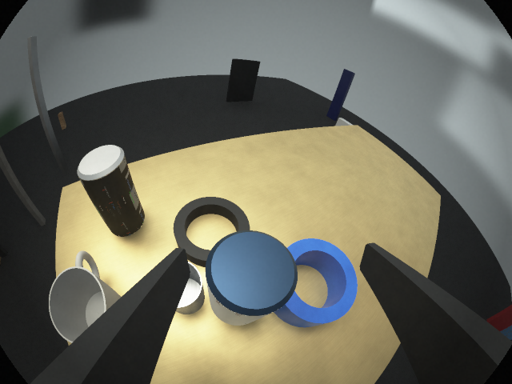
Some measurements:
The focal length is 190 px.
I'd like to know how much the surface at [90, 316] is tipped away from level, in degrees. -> Roughly 2°.
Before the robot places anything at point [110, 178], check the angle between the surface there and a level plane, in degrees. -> Roughly 90°.
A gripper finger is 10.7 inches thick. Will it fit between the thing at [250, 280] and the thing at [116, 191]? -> No.
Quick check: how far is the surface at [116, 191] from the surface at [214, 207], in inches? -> Roughly 5.8 inches.
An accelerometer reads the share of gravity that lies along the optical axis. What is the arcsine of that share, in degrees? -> Roughly 44°.
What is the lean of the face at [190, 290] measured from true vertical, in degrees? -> Roughly 90°.
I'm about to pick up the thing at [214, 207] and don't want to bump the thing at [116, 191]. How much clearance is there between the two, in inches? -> Roughly 2.2 inches.
